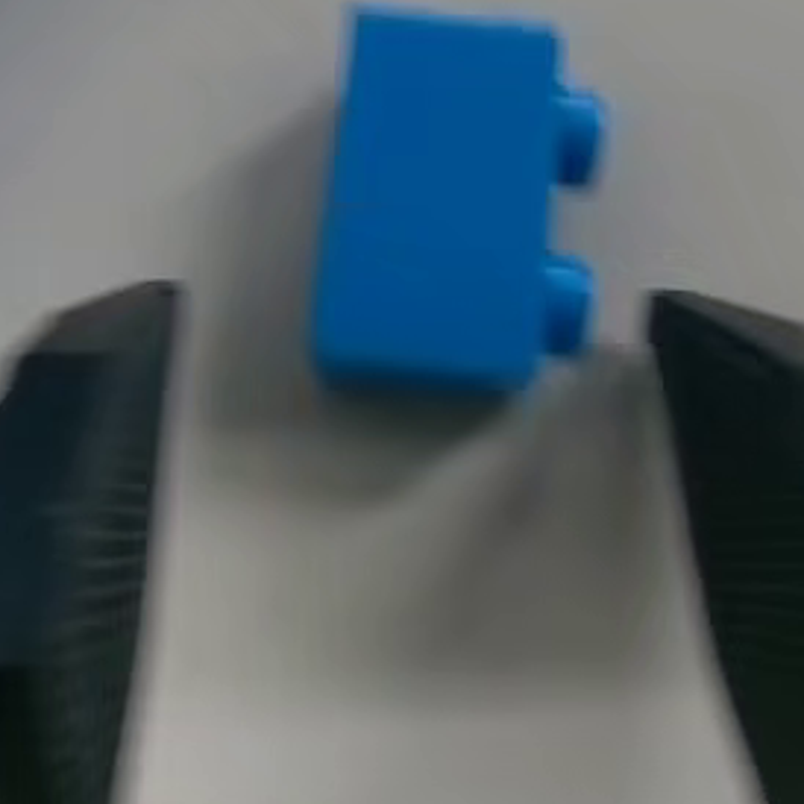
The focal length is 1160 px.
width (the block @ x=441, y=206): 0.019 m
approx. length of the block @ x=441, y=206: 0.033 m
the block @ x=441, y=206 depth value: 0.098 m
